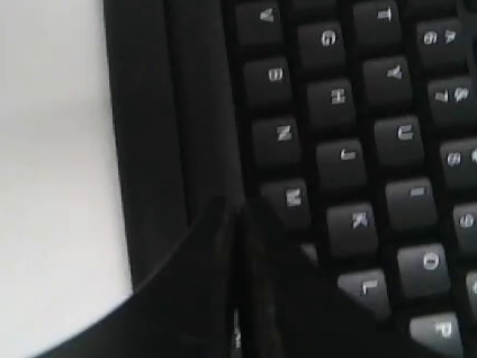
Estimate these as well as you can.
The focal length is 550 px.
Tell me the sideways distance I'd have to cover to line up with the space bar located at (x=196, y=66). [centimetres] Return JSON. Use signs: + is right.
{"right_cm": -1.2}
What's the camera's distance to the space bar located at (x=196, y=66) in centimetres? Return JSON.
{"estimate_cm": 17.5}
